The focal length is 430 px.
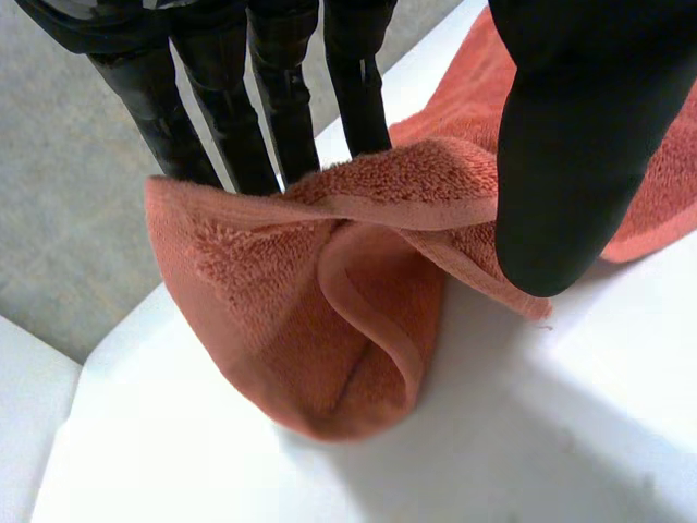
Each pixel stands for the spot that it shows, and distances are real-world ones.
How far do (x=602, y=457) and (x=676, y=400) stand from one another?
0.096 feet

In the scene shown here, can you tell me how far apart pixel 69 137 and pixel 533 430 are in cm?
60.7

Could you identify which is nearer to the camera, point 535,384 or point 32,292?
point 535,384

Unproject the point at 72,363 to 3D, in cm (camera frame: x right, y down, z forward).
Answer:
(-37.6, 13.3, 57.6)

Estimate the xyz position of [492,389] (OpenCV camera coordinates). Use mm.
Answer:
(58, 50, 172)

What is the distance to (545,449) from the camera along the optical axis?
146 mm

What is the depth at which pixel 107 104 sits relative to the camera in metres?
0.540

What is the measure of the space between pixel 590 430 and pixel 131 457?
30.5cm

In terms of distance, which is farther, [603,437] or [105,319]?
[105,319]

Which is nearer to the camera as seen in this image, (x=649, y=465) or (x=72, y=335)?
(x=649, y=465)

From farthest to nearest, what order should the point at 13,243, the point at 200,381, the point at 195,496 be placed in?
the point at 13,243
the point at 200,381
the point at 195,496

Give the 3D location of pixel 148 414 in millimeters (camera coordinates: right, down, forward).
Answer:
(-161, 119, 339)

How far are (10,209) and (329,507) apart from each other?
22.32 inches

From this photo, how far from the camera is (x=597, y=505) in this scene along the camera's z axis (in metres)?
0.127

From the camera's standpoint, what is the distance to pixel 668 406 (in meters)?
0.133

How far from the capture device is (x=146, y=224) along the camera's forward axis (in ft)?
1.957

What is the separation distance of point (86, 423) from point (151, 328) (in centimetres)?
11.6

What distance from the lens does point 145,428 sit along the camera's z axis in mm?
325

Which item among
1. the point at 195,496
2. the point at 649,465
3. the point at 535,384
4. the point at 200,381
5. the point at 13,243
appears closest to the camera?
the point at 649,465

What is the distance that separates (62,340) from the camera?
58.8 centimetres

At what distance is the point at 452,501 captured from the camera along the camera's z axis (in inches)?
5.96

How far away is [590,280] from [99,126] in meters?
0.587

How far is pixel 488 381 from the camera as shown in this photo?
0.176 meters
